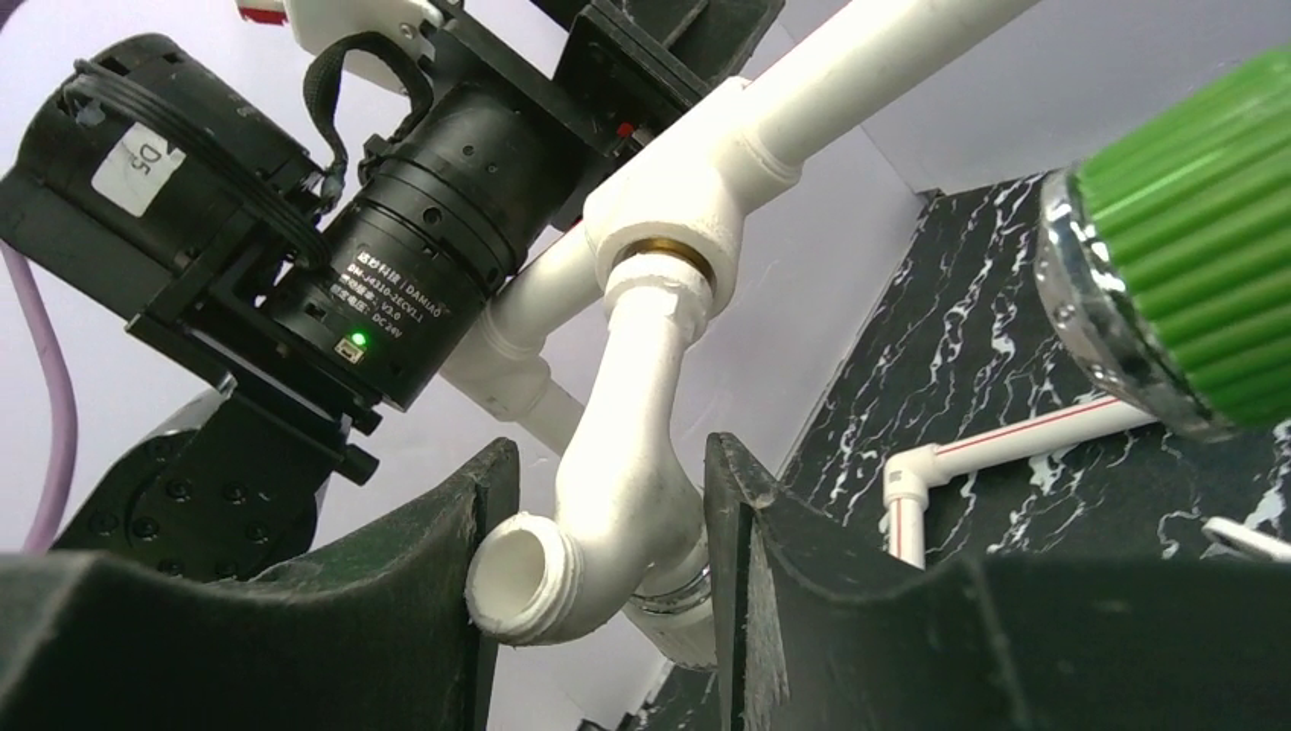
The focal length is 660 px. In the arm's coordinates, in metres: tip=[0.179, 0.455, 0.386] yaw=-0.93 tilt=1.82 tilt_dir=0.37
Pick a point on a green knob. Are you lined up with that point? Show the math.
Green knob: at (1185, 189)
Going straight down, the gripper lands at: (612, 450)
Error right in the image ≈ 0.095 m
Error up in the image ≈ -0.056 m, ignoring height (the point only appears above the landing spot because of the viewpoint)
Image right, in the arm's axes = (cos(yaw), sin(yaw)) = (cos(-0.93), sin(-0.93)) = (0.598, -0.802)
Image up, in the arm's axes = (-sin(yaw), cos(yaw)) = (0.802, 0.598)
Move = error right × image right + error up × image up = 0.095 × (0.598, -0.802) + (-0.056) × (0.802, 0.598) = (0.012, -0.110) m
New position = tip + move = (0.179, 0.455) + (0.012, -0.110) = (0.191, 0.345) m
Length of the move = √(0.012² + (-0.110)²) = 0.111 m
Lined up (within 0.02 m)? 0.111 ≥ 0.02, so no
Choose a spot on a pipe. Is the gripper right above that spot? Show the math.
Pipe: at (926, 465)
Going straight down, the gripper lands at: (612, 450)
Error right in the image ≈ -0.007 m, ignoring height (the point only appears right of the landing spot because of the viewpoint)
Error up in the image ≈ 0.297 m, ignoring height (the point only appears below the landing spot because of the viewpoint)
Image right, in the arm's axes = (cos(yaw), sin(yaw)) = (cos(-0.93), sin(-0.93)) = (0.598, -0.802)
Image up, in the arm's axes = (-sin(yaw), cos(yaw)) = (0.802, 0.598)
Move = error right × image right + error up × image up = -0.007 × (0.598, -0.802) + 0.297 × (0.802, 0.598) = (0.234, 0.183) m
New position = tip + move = (0.179, 0.455) + (0.234, 0.183) = (0.413, 0.638) m
Length of the move = √(0.234² + 0.183²) = 0.297 m
Lined up (within 0.02 m)? 0.297 ≥ 0.02, so no
